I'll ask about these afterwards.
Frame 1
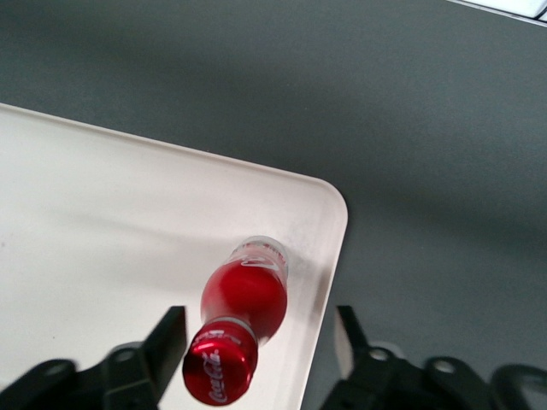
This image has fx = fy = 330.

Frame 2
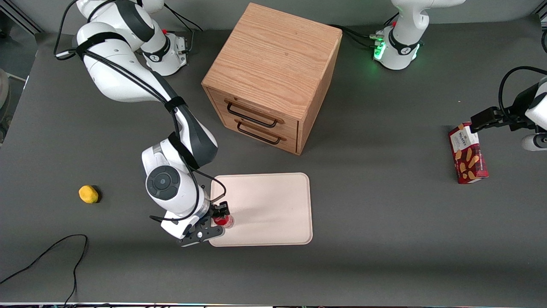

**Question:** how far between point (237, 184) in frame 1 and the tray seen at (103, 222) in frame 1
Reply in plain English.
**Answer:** I'd say 5.2in.

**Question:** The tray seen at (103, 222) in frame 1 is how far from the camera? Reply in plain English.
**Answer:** About 12.1in.

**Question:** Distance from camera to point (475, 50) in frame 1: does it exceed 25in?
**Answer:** No

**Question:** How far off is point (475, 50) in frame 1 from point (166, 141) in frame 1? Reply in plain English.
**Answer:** Roughly 11.7in.

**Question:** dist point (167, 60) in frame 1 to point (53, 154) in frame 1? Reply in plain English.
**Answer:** 5.4in

